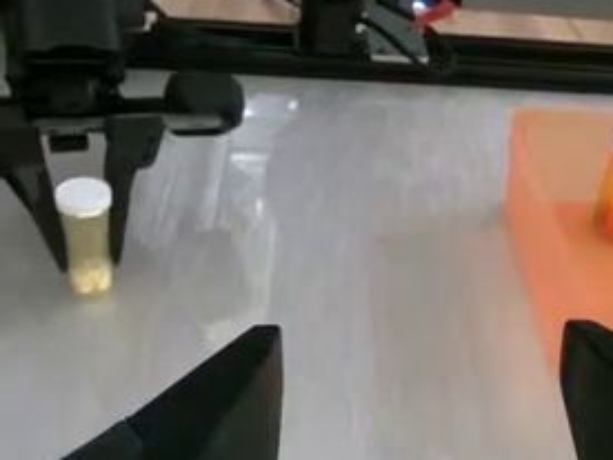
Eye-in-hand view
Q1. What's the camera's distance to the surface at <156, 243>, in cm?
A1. Roughly 43.3cm

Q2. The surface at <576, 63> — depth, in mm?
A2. Roughly 633mm

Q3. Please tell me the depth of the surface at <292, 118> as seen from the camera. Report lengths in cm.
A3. Roughly 55.0cm

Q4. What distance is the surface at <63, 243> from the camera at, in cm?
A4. Roughly 38.0cm

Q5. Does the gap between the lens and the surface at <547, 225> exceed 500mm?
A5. Nope

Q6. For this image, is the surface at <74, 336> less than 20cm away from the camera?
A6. Nope

